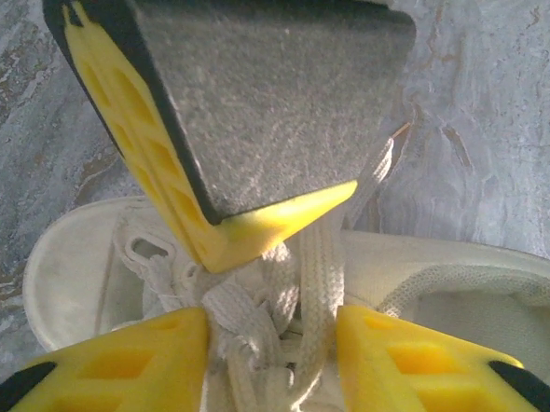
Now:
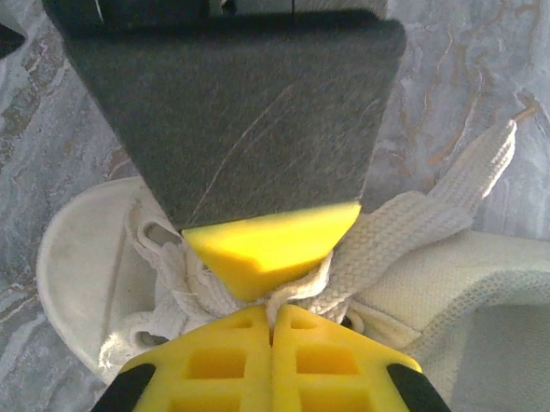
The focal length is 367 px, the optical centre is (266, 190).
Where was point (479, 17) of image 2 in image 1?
[414, 62]
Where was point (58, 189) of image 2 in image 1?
[27, 198]
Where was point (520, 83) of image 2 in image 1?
[445, 120]
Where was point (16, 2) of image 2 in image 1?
out of view
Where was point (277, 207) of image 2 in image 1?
moved
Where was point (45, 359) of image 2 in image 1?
[8, 364]
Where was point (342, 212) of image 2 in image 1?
moved
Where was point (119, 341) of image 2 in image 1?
hidden
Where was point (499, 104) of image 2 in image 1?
[428, 136]
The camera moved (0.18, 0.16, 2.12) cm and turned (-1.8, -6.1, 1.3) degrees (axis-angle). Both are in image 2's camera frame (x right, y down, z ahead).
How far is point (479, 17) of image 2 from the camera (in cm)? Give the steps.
In image 1: (414, 62)
Lens distortion: small
Without the rotation = (414, 62) rotated by (1.8, 6.1, -1.3) degrees = (460, 38)
Shift in y = 38 - 17 = 21 px
Pixels from centre = 38 - 190 = -152 px
Depth = (focal length * move down - pixels from centre * move ahead) / shift = (367 * 0.16 - (-152) * 2.12) / 21 = (58.72 - (-322.24)) / 21 = 380.96 / 21 = 18.1 cm
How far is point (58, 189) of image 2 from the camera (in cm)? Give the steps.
In image 1: (27, 198)
Lens distortion: small
Without the rotation = (27, 198) rotated by (1.8, 6.1, -1.3) degrees = (79, 191)
Shift in x = 79 - 58 = 21 px
Pixels from centre = 79 - 266 = -187 px
Depth = (focal length * move right - pixels from centre * move ahead) / shift = (367 * 0.18 - (-187) * 2.12) / 21 = (66.06 - (-396.44)) / 21 = 462.5 / 21 = 22.0 cm
